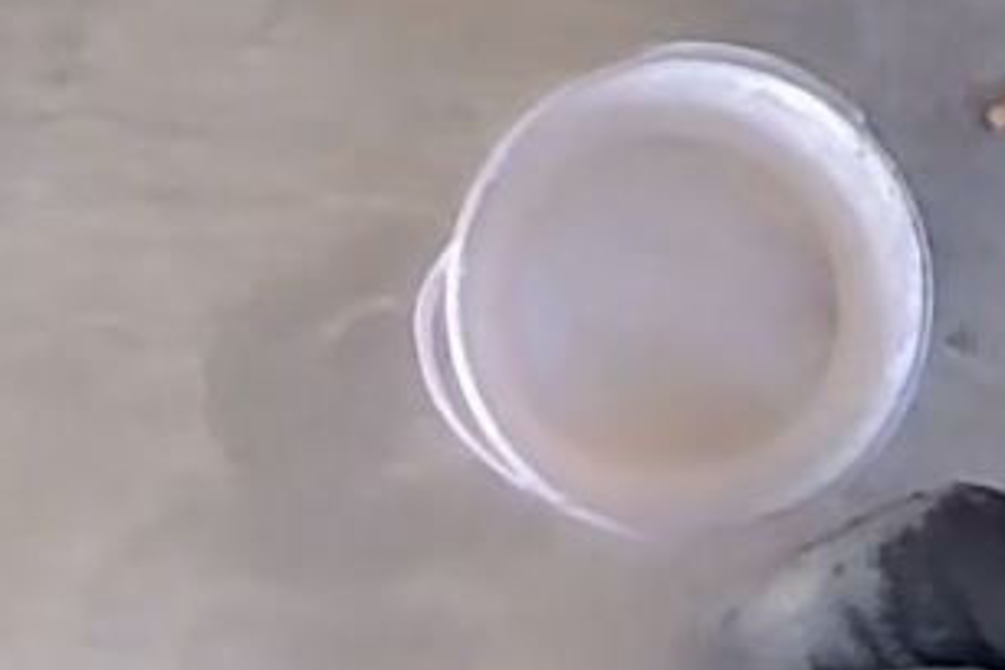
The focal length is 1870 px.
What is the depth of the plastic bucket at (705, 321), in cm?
69.0
